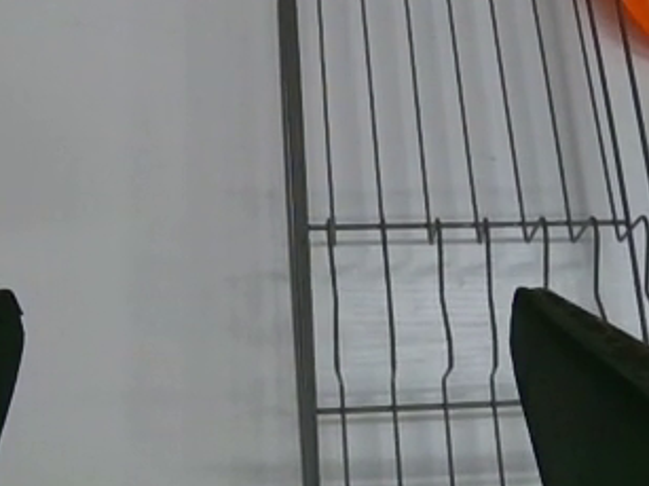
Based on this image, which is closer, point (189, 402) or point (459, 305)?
point (189, 402)

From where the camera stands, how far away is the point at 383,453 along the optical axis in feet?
1.600

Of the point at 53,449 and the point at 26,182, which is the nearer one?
the point at 53,449

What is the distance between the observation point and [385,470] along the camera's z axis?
0.486 m

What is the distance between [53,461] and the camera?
1.510 feet

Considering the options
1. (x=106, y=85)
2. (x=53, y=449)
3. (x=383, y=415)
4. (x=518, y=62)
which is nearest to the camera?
(x=53, y=449)

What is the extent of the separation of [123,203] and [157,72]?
92 mm

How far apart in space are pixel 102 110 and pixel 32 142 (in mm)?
48

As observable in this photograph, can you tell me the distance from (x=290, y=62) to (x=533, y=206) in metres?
0.184

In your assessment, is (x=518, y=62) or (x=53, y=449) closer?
(x=53, y=449)

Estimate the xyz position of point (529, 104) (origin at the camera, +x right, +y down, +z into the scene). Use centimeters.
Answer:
(14.0, -9.5, 56.8)

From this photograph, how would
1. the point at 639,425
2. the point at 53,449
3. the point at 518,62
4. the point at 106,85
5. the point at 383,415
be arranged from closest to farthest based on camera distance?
the point at 639,425 < the point at 53,449 < the point at 383,415 < the point at 106,85 < the point at 518,62

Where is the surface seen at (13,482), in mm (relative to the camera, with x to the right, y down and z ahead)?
(-172, 133, 454)

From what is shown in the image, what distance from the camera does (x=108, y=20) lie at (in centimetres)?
53.9

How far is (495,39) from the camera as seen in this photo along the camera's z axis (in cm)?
57.9

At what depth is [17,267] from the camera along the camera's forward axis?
0.486 metres

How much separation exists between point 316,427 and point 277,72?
9.17 inches

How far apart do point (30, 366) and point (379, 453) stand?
20.8cm

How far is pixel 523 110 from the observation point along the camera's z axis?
0.567m

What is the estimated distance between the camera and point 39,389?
469mm

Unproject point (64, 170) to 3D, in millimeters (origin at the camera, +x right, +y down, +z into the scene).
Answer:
(-162, -45, 506)

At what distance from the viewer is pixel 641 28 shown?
1.956ft

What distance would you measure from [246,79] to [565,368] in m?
0.442
